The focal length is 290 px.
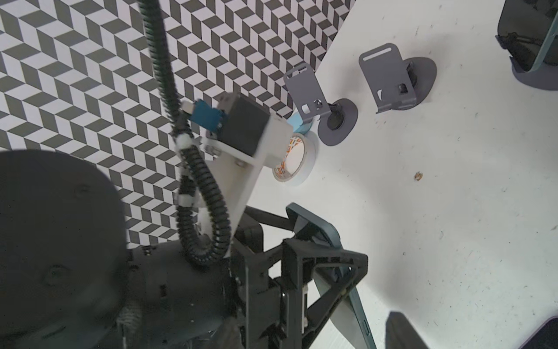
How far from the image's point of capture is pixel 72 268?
3.72 inches

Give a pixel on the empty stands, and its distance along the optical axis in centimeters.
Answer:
(391, 80), 38.2 centimeters

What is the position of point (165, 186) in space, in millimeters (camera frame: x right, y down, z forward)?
(-231, 26, 635)

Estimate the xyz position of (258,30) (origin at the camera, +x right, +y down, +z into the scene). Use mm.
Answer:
(-36, -276, 596)

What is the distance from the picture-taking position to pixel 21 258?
9.1 centimetres

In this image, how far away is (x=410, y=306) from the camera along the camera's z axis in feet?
1.056

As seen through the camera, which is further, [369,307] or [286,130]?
[369,307]

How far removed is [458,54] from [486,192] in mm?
190

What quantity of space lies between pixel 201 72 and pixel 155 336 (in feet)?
1.638

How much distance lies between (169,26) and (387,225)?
476 mm

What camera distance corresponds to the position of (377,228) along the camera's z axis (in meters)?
0.383

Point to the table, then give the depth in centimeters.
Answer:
(443, 219), 32.4 centimeters

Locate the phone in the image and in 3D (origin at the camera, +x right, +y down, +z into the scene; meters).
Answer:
[360, 321], at (0.067, 0.112, 0.235)

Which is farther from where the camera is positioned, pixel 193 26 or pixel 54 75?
pixel 193 26

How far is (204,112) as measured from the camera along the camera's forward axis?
0.586 ft

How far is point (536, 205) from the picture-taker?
26.3cm

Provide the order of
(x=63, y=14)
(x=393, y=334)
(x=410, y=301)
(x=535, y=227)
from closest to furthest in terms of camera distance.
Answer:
(x=393, y=334)
(x=535, y=227)
(x=410, y=301)
(x=63, y=14)

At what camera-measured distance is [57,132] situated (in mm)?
518

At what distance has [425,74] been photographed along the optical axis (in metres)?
0.404

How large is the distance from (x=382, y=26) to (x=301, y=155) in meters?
0.261
